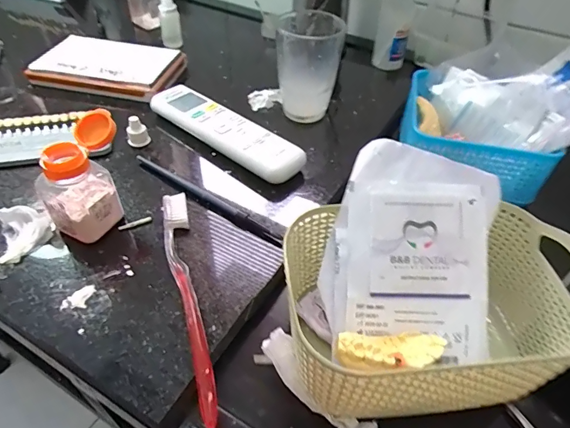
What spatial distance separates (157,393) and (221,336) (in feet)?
0.164

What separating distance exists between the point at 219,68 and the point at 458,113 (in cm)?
28.5

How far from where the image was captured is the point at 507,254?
28.9 centimetres

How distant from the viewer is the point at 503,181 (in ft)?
1.234

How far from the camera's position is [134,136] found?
15.85 inches

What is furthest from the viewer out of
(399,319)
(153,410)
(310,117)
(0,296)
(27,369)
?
(27,369)

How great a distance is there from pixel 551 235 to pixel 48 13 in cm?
84.4

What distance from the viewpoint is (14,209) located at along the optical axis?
0.329m

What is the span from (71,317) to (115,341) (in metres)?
0.037

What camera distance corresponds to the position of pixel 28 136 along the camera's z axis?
406mm

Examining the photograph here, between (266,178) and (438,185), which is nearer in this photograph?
(438,185)

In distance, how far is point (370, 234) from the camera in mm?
260

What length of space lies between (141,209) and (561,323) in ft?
1.023

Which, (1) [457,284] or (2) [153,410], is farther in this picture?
(1) [457,284]

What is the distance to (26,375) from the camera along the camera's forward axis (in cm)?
102.0

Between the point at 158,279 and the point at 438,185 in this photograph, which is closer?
the point at 438,185

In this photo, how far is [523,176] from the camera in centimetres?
37.1

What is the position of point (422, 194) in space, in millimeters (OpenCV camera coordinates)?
(89, -12, 265)

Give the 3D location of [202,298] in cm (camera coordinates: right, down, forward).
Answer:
(-5.8, 5.9, 28.7)

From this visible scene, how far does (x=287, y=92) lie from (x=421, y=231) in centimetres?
24.0

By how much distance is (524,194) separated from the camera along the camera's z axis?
38.3 cm

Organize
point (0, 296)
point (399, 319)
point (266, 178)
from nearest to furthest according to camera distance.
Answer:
point (399, 319)
point (0, 296)
point (266, 178)

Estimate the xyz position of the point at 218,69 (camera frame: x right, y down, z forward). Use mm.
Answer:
(-81, -178, 515)
